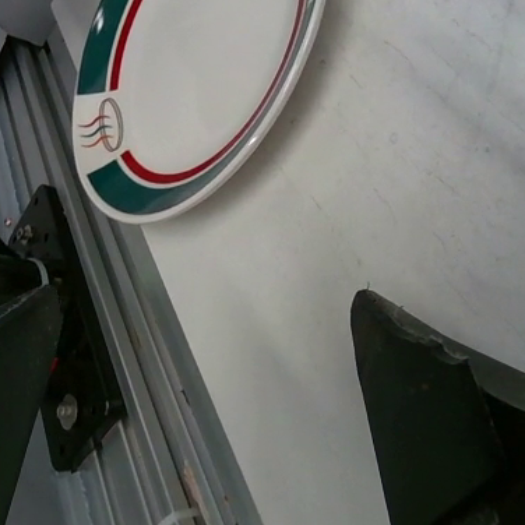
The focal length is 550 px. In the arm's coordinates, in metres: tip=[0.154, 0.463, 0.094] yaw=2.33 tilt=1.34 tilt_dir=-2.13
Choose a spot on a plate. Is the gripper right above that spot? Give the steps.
Plate: at (207, 18)
Going straight down, the gripper lands at: (359, 337)
Gap right in the picture ≈ -0.072 m
Gap up in the picture ≈ 0.180 m
Picture right, in the arm's axes = (cos(yaw), sin(yaw)) = (cos(2.33), sin(2.33)) = (-0.688, 0.725)
Picture up, in the arm's axes = (-sin(yaw), cos(yaw)) = (-0.725, -0.688)
Move = gap right * picture right + gap up * picture up = -0.072 * (-0.688, 0.725) + 0.180 * (-0.725, -0.688) = (-0.081, -0.176) m
New position = tip + move = (0.154, 0.463) + (-0.081, -0.176) = (0.073, 0.287) m
Distance to move = sqrt((-0.081)^2 + (-0.176)^2) = 0.194 m
Lined up (within 0.02 m)? 0.194 >= 0.02, so no
